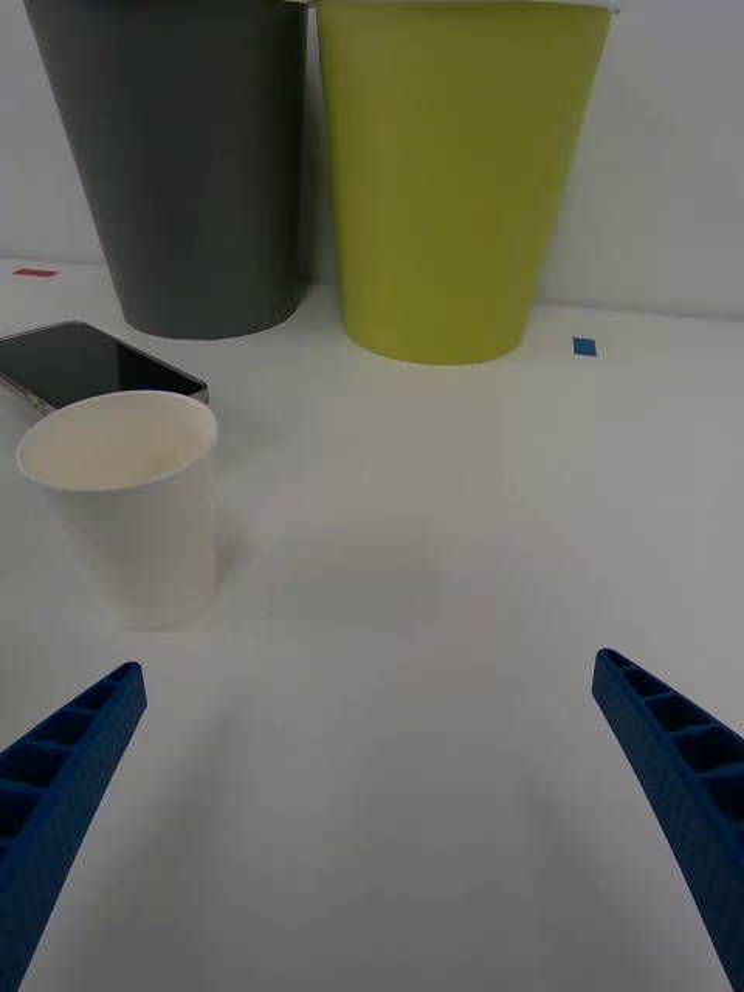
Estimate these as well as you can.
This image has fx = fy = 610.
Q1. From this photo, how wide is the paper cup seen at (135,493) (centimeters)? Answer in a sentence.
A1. The physical width of the paper cup seen at (135,493) comes out to 6.1 cm.

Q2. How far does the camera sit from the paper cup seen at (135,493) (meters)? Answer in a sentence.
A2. The paper cup seen at (135,493) sits 0.207 m from the camera.

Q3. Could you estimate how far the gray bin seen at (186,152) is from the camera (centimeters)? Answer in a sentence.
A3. Measured from the camera, the gray bin seen at (186,152) is 41.3 cm away.

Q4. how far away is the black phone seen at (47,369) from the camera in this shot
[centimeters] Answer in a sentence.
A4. The depth of the black phone seen at (47,369) is 37.3 cm.

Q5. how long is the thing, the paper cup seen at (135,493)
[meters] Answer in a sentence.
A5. End to end, the paper cup seen at (135,493) spans about 0.096 m.

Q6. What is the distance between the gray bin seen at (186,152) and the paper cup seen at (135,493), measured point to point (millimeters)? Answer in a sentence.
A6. The gray bin seen at (186,152) and the paper cup seen at (135,493) are 316 mm apart.

